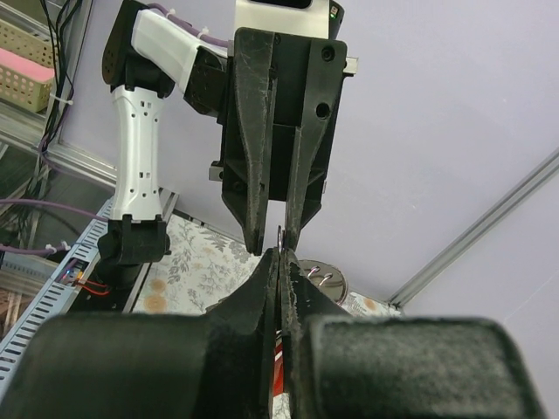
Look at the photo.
Q: the depth at point (240, 109)? Tell me briefly.
A: Close to 181mm.
Q: Depth reading at point (403, 229)? Tell me briefly.
A: It's 915mm away.
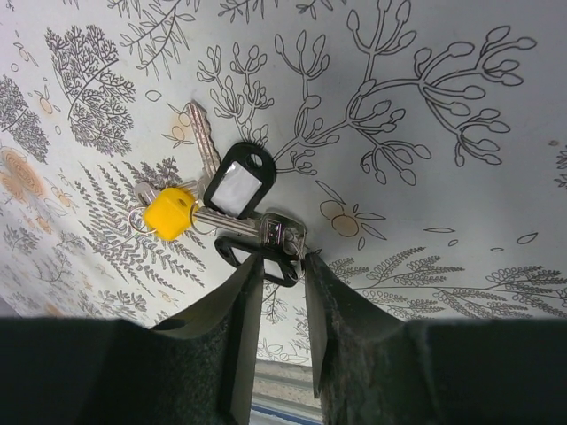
Q: the depth at point (287, 352)? Tell me briefly.
A: Close to 210mm.
Q: Depth reading at point (327, 86)? Tell me briefly.
A: It's 103mm away.
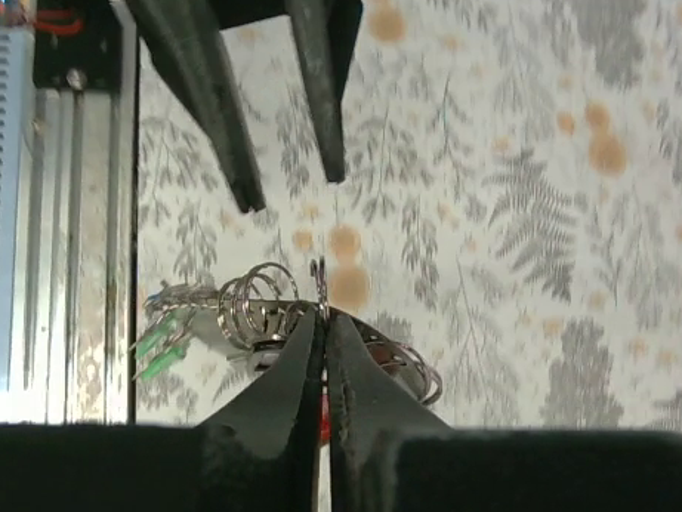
Q: the depth at point (56, 190)? Tell me briefly.
A: Close to 470mm.
Q: Depth reading at point (153, 311)? Tell me briefly.
A: It's 472mm away.
